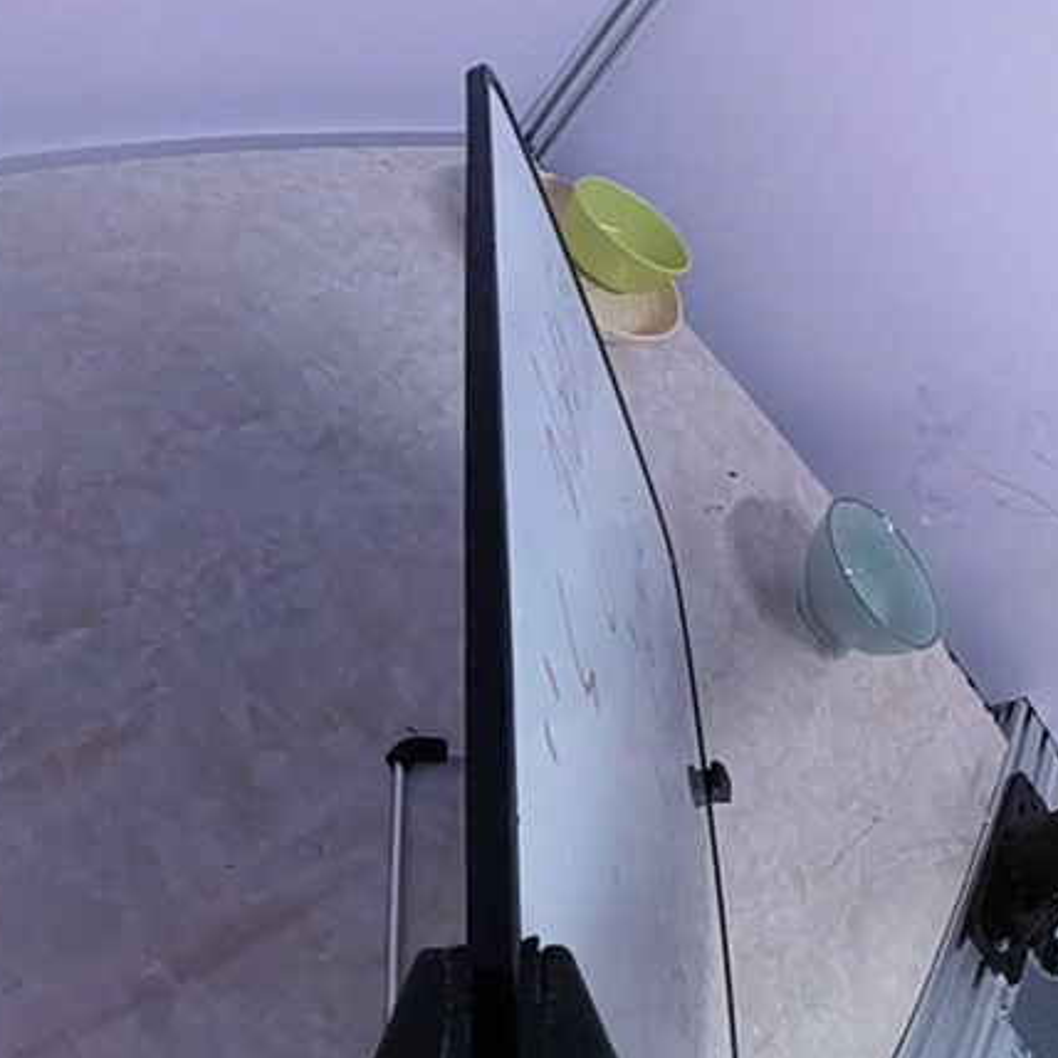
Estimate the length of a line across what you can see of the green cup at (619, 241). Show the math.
True size: about 9.9 cm
Opposite edges: (571, 193), (662, 284)
Size in pixels = sqrt((662 - 571)^2 + (284 - 193)^2) = 129 px
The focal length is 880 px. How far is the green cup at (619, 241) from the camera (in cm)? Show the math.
Distance from the camera = focal length * true size / size in pixels = 880 * 9.9 / 129 = 67.5 cm
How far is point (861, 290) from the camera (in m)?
0.695
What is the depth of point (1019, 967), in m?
0.485
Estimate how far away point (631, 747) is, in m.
0.189
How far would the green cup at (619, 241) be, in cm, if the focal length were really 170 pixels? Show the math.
Distance from the camera = focal length * true size / size in pixels = 170 * 9.9 / 129 = 13.0 cm
